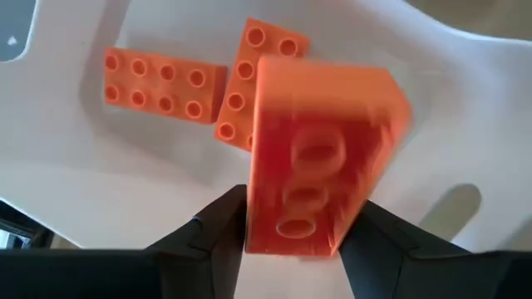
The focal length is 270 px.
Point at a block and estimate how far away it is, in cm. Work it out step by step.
Position in the image: (158, 84)
Edges: (105, 75), (222, 96)
Size in pixels = √((222 − 105)² + (96 − 75)²) = 119 px
True size ≈ 6.3 cm
Depth = focal length × true size / size in pixels = 270 × 6.3 / 119 = 14.3 cm
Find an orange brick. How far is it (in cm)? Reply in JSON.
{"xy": [268, 40], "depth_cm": 12.5}
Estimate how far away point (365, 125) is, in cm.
6.0
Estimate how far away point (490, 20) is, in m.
0.130
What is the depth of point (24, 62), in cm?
11.9
